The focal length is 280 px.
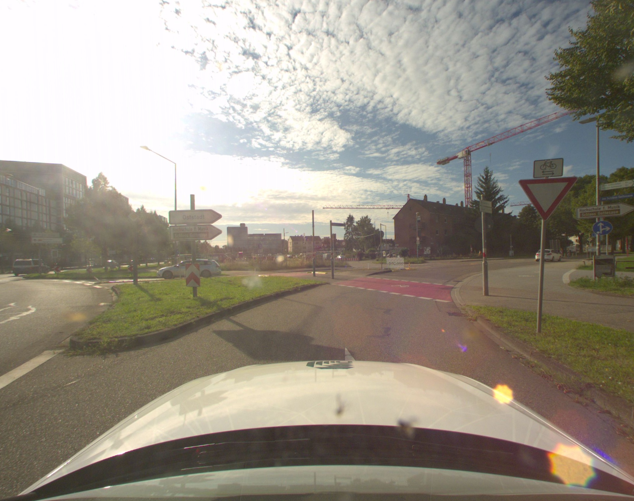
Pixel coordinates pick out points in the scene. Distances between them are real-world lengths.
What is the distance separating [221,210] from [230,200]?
57 centimetres

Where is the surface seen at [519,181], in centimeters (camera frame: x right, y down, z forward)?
(367, -124, 499)

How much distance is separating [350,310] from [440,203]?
223ft

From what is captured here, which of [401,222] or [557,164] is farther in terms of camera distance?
[401,222]

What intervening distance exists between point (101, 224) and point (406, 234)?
181 feet

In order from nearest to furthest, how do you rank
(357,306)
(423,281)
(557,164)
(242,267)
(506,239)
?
(557,164) < (357,306) < (423,281) < (242,267) < (506,239)

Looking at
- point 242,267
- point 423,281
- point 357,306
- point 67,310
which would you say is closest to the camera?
point 357,306

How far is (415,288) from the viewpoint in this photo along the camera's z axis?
1177 centimetres

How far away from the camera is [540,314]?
20.2 feet

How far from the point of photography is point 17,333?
604 centimetres

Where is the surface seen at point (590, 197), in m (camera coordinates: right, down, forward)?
(37.79, -7.23, 37.70)

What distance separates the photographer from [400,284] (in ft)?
44.2

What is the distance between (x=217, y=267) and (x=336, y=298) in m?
15.0

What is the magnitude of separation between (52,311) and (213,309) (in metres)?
5.37

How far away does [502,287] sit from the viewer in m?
11.3

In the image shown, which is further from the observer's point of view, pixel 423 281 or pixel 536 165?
pixel 423 281

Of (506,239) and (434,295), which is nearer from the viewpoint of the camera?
(434,295)

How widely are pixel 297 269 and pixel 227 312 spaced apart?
67.9 ft

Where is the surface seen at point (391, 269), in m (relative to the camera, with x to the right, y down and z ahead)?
(6.18, 1.51, 22.91)

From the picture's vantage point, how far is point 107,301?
1058 cm

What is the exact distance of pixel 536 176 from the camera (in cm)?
489

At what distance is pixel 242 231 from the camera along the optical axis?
9.71 meters

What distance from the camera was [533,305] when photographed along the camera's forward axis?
7.58m
